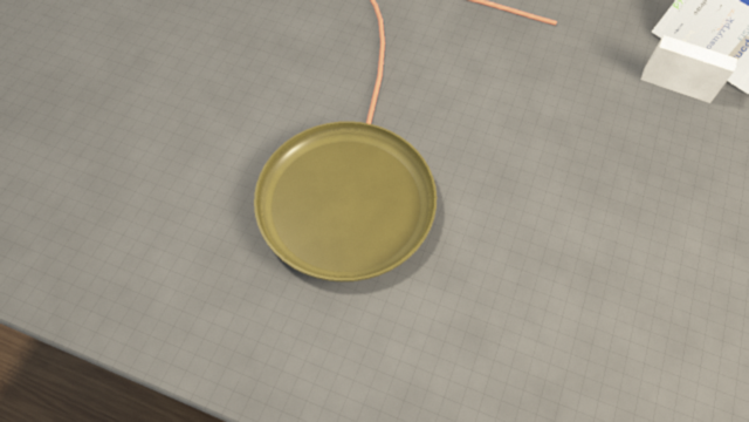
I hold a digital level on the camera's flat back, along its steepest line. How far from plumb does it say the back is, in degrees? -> 62 degrees
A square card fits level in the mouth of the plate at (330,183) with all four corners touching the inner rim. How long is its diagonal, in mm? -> 185 mm
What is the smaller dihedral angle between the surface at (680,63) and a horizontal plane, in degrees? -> 90 degrees
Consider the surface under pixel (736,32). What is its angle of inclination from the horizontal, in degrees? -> 48 degrees
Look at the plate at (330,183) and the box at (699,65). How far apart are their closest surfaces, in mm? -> 297 mm
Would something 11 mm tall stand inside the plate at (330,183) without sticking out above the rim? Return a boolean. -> True
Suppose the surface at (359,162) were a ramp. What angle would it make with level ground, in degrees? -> 0 degrees
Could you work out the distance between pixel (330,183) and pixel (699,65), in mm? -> 434 mm
